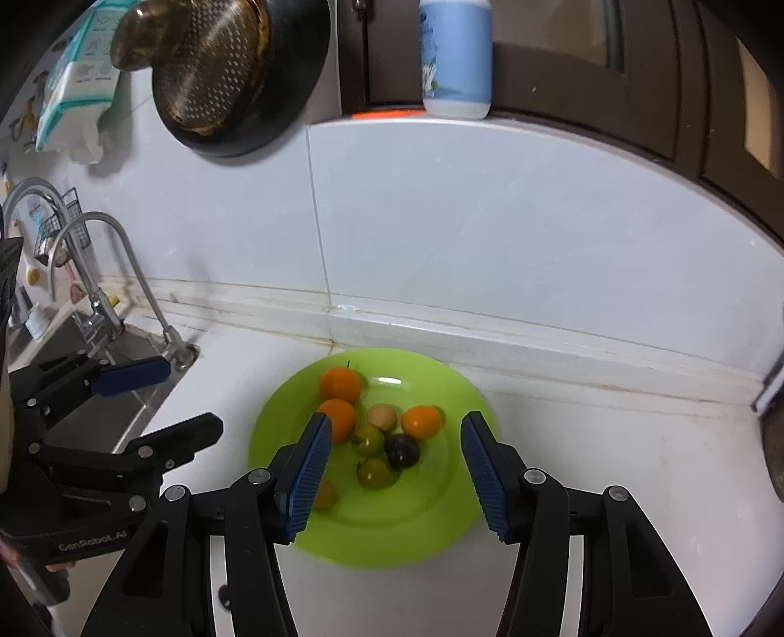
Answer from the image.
lens-to-blue-white bottle at [461, 93] distance (cm): 18
lens-to-curved faucet at [183, 355] distance (cm): 35
lens-to-lime-green plate at [396, 525] distance (cm): 20
lens-to-orange fruit at [423, 421] distance (cm): 25
